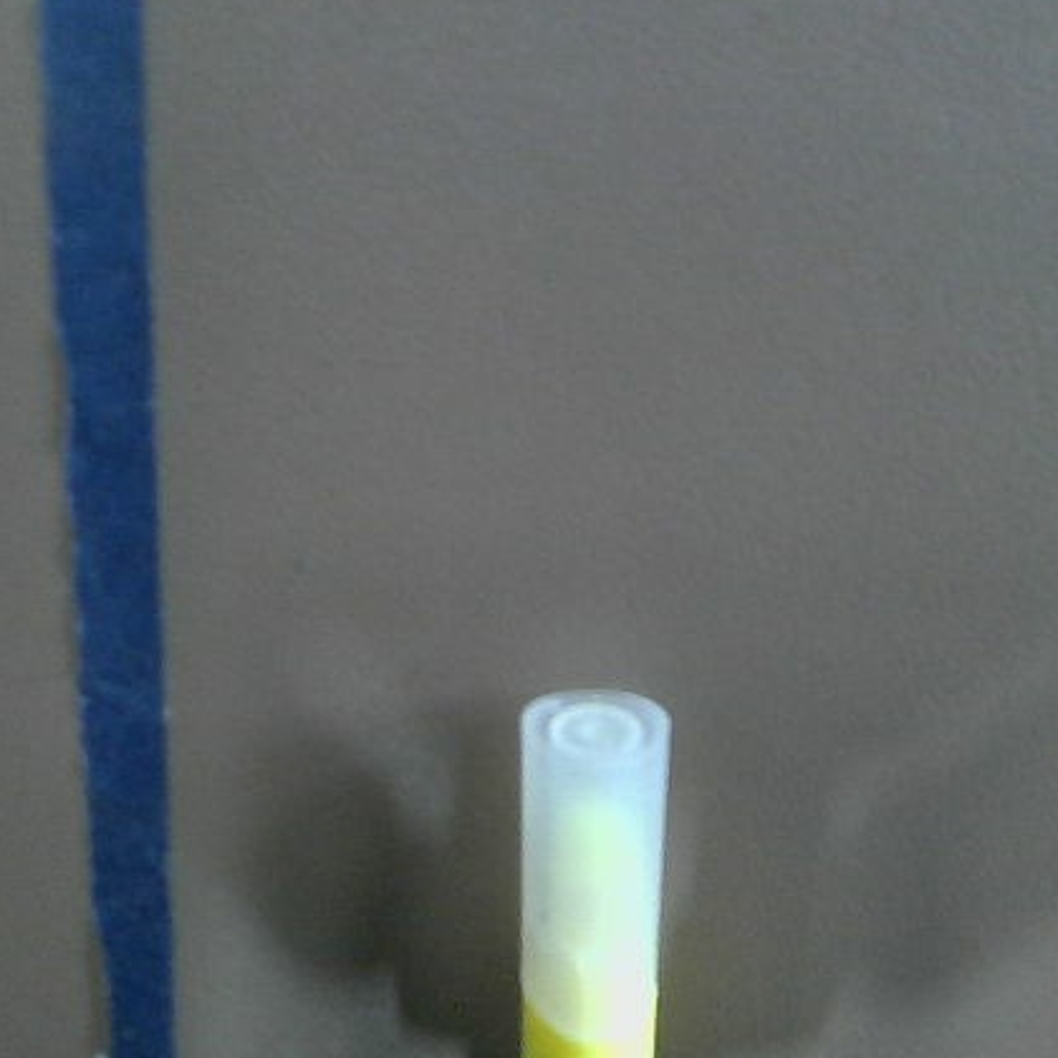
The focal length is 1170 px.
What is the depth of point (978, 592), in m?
0.126
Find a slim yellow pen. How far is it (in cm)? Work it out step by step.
Position in the image: (594, 748)
Endpoints: (523, 915), (657, 915)
Size in pixels = 657 - 523 = 134 px
Physical size ≈ 1.5 cm
Depth = focal length * physical size / size in pixels = 1170 * 1.5 / 134 = 13.1 cm
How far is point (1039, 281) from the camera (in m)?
0.115
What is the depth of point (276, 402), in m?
0.122
